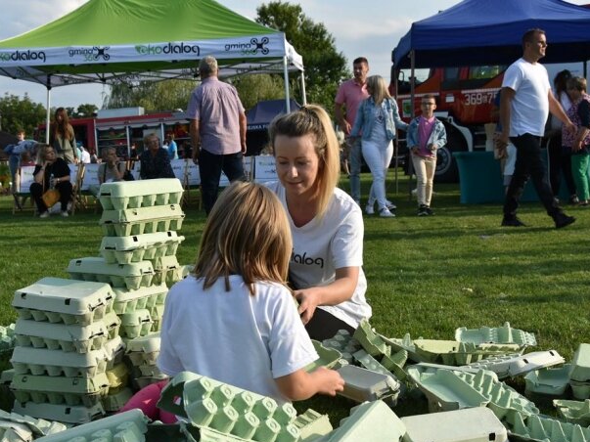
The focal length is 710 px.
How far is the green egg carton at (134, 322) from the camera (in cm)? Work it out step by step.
Edge pixels: (120, 324), (153, 324)
True size ~ 16.0 cm
Size in the image = 153 - 120 = 33 px
Depth = focal length * true size / size in the image = 710 * 16.0 / 33 = 344.2 cm
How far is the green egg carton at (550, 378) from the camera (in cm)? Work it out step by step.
Edge pixels: (525, 387), (569, 379)
True size ~ 20.9 cm
Size in the image = sqrt((569 - 525)**2 + (387 - 379)**2) = 45 px
Depth = focal length * true size / size in the image = 710 * 20.9 / 45 = 329.8 cm
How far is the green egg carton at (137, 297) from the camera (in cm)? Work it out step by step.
Edge pixels: (114, 301), (166, 296)
True size ~ 26.0 cm
Size in the image = sqrt((166 - 114)**2 + (301 - 296)**2) = 52 px
Depth = focal length * true size / size in the image = 710 * 26.0 / 52 = 355.0 cm
